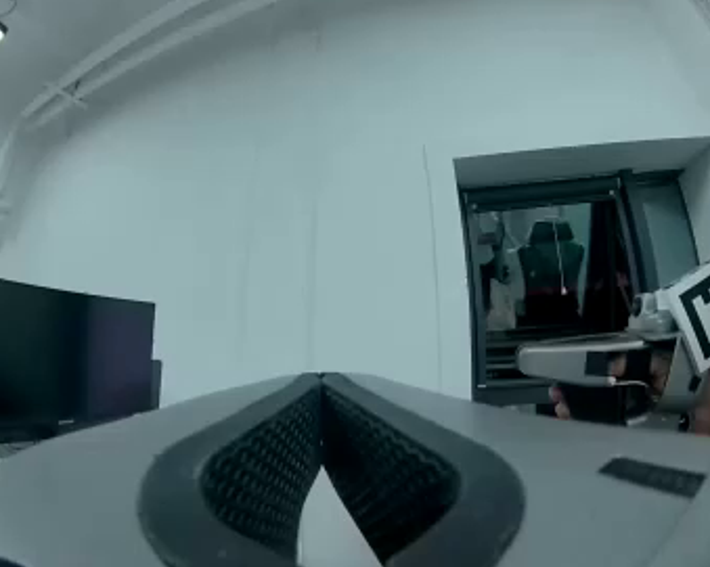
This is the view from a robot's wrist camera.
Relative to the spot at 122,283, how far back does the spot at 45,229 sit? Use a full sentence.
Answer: The depth of the spot at 45,229 exceeds that of the spot at 122,283 by 0.44 meters.
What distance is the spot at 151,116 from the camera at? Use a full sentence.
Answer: The estimated depth of the spot at 151,116 from the camera is 1.76 meters.
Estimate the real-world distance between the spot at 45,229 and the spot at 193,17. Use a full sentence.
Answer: The segment joining the spot at 45,229 and the spot at 193,17 has a length of 2.25 meters.
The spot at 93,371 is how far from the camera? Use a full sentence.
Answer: The estimated depth of the spot at 93,371 from the camera is 0.73 meters.
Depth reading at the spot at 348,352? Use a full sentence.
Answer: From the lens, the spot at 348,352 is about 1.18 meters away.
